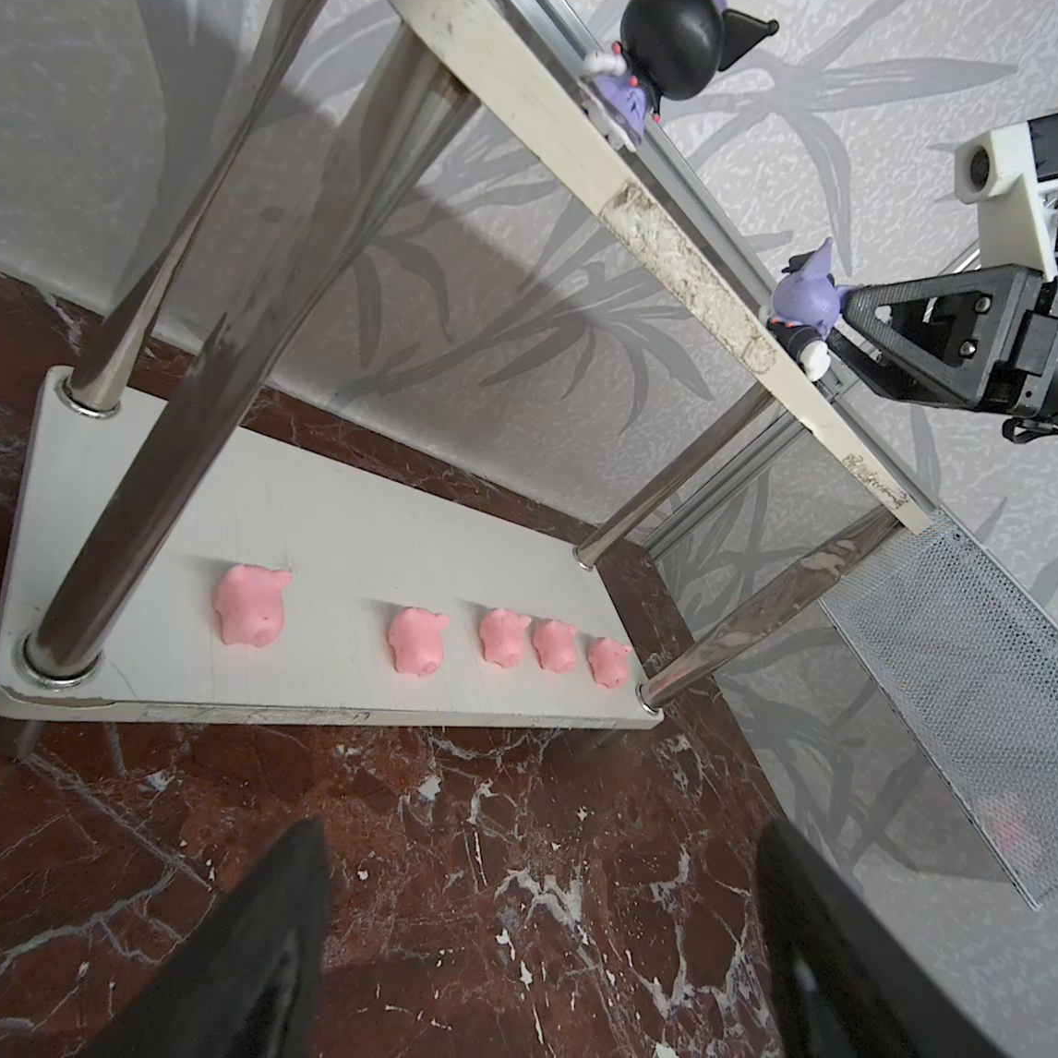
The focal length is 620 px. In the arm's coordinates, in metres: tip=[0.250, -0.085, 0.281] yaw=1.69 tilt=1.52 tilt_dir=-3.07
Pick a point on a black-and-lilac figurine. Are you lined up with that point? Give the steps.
Black-and-lilac figurine: at (685, 36)
Where the gripper would land if lowered vertically: below the image
Gap right in the image ≈ -0.040 m
Gap up in the image ≈ 0.196 m
Image right, in the arm's axes = (cos(yaw), sin(yaw)) = (cos(1.69), sin(1.69)) = (-0.119, 0.993)
Image up, in the arm's axes = (-sin(yaw), cos(yaw)) = (-0.993, -0.119)
Move = gap right * image right + gap up * image up = -0.040 * (-0.119, 0.993) + 0.196 * (-0.993, -0.119) = (-0.190, -0.063) m
Goal = tip + move = (0.250, -0.085) + (-0.190, -0.063) = (0.060, -0.148) m
Length of the move = sqrt((-0.190)^2 + (-0.063)^2) = 0.200 m
Lined up (within 0.02 m)? 0.200 >= 0.02, so no
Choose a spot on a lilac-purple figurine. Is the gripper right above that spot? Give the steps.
Lilac-purple figurine: at (808, 298)
Where the gripper would land if lowered vertically: below the image
Gap right in the image ≈ 0.089 m
Gap up in the image ≈ 0.261 m
Image right, in the arm's axes = (cos(yaw), sin(yaw)) = (cos(1.69), sin(1.69)) = (-0.119, 0.993)
Image up, in the arm's axes = (-sin(yaw), cos(yaw)) = (-0.993, -0.119)
Move = gap right * image right + gap up * image up = 0.089 * (-0.119, 0.993) + 0.261 * (-0.993, -0.119) = (-0.270, 0.057) m
Goal = tip + move = (0.250, -0.085) + (-0.270, 0.057) = (-0.020, -0.028) m
Length of the move = sqrt((-0.270)^2 + 0.057^2) = 0.276 m
Lined up (within 0.02 m)? 0.276 >= 0.02, so no
